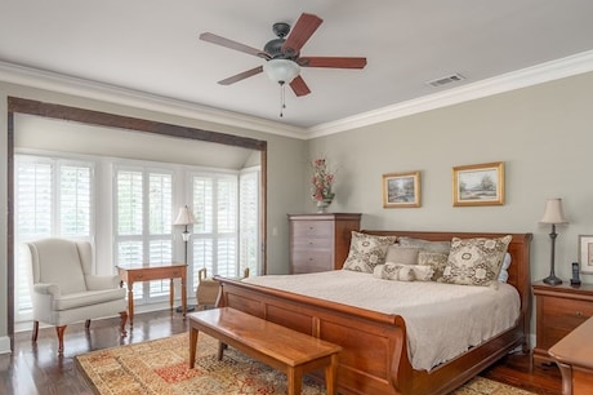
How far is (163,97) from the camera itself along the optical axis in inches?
188

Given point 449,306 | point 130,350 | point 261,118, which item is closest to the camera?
point 449,306

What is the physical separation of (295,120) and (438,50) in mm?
2726

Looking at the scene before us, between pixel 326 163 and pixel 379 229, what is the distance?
142 cm

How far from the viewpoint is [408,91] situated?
4.42 metres

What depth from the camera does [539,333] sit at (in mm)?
3240

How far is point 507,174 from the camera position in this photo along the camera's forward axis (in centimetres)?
395

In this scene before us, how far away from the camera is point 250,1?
105 inches

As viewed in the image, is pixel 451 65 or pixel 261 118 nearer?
pixel 451 65

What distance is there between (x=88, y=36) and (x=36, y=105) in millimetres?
1323

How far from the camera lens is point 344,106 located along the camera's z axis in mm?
5051

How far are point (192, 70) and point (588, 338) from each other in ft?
12.3

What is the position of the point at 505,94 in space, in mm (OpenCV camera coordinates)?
(2201, -1067, 3996)

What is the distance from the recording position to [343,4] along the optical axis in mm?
2696

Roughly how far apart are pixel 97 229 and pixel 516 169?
5220 mm

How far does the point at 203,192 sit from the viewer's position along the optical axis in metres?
6.26

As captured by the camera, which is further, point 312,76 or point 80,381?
point 312,76

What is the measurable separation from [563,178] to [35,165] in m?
5.92

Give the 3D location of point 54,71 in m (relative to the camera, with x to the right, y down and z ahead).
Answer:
(-2.44, -1.26, 4.00)

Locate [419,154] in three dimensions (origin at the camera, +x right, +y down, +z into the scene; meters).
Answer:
(1.54, -0.53, 4.74)

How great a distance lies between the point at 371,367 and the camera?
2379 mm

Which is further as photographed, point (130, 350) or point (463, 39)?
point (130, 350)

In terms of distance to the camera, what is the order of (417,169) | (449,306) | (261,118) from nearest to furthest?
(449,306)
(417,169)
(261,118)
